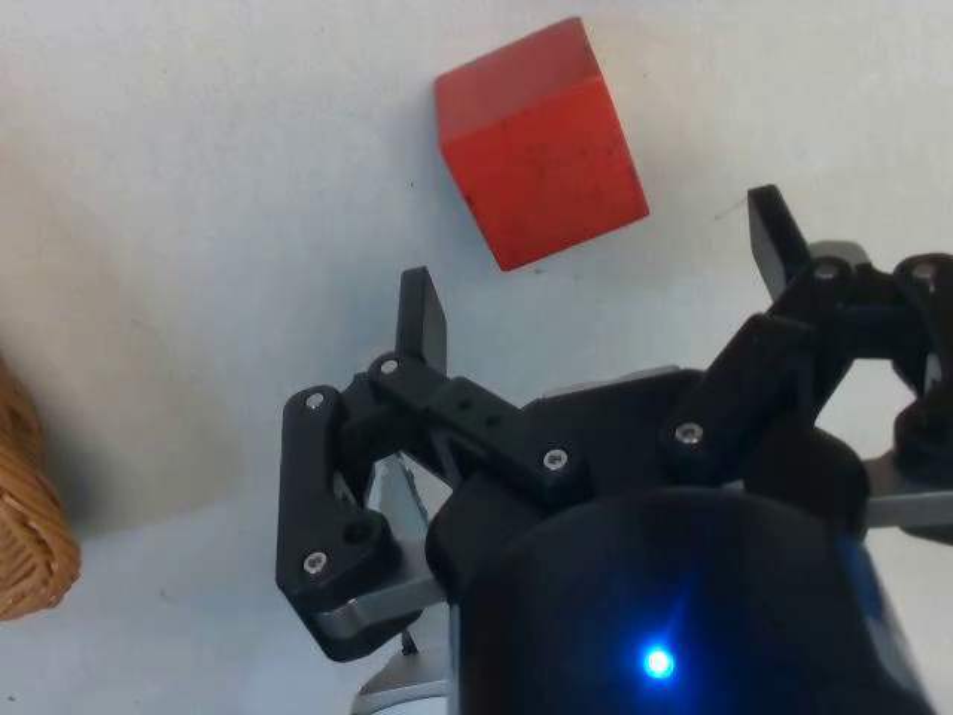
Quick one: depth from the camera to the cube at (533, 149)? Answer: 0.257 metres.
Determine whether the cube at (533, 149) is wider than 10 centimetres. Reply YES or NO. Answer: NO.
